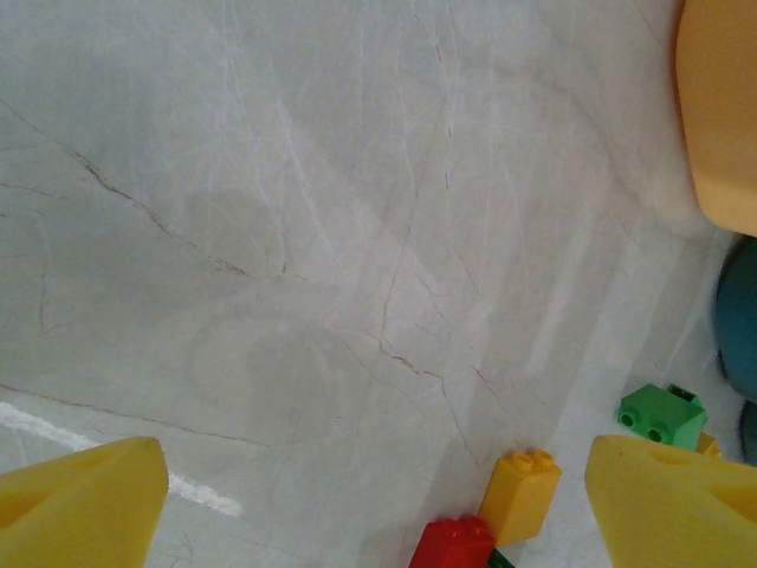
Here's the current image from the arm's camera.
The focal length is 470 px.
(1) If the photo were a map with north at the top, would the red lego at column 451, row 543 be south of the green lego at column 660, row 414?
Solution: yes
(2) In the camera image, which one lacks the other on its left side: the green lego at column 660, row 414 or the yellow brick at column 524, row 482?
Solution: the yellow brick
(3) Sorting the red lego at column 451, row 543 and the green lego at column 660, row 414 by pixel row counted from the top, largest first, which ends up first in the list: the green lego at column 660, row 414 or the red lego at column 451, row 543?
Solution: the red lego
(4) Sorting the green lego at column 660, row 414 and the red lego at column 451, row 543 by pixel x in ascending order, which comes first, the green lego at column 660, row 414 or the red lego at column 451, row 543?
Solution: the red lego
